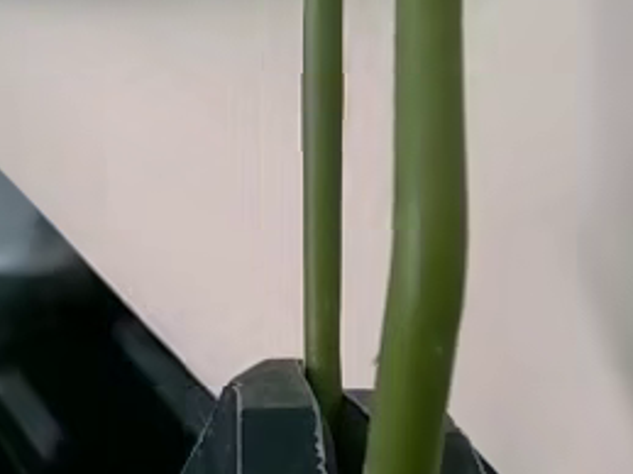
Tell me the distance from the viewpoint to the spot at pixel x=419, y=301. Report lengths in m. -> 0.059m
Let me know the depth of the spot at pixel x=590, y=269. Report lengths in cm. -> 13.8cm
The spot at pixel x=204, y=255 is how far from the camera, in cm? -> 19.0cm
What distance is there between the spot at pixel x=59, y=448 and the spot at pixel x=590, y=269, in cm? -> 27.6cm
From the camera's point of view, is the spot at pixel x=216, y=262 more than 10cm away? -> yes
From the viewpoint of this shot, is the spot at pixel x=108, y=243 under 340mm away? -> yes
